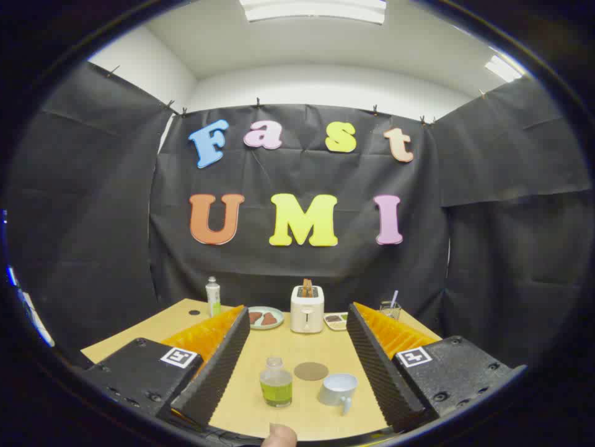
please estimate depth for the spot at (129, 269)
a: 55 in
b: 29 in
Answer: b: 29 in
How far does the spot at (129, 269) sit from the spot at (225, 272)?
a: 22 in
b: 41 in
Answer: a: 22 in
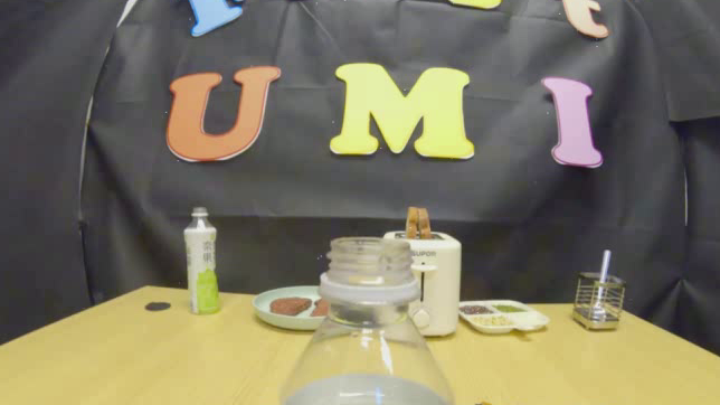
please estimate depth for the spot at (475, 84)
a: 33 in
b: 47 in
Answer: a: 33 in
How far does the spot at (616, 187) sit from the spot at (370, 79)?
a: 28 in
b: 58 in
Answer: a: 28 in
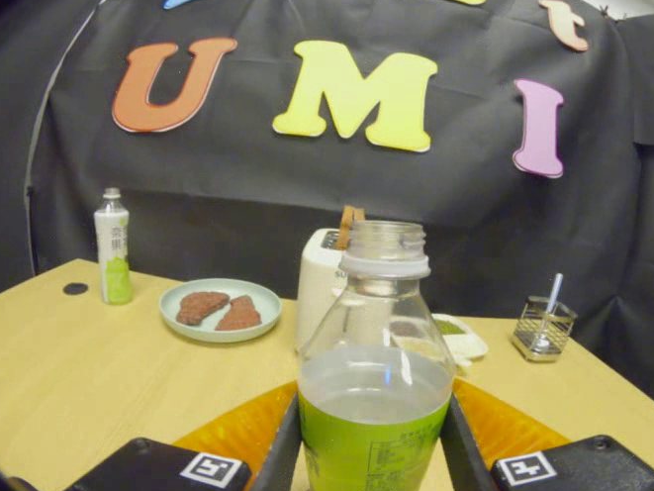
please estimate depth for the spot at (450, 256)
a: 26 in
b: 16 in
c: 44 in
d: 74 in
Answer: a: 26 in
How far does the white toaster located at (321, 285) sit from the small white-and-green bottle located at (112, 247)?
a: 6 in
b: 4 in
c: 9 in
d: 14 in
Answer: d: 14 in
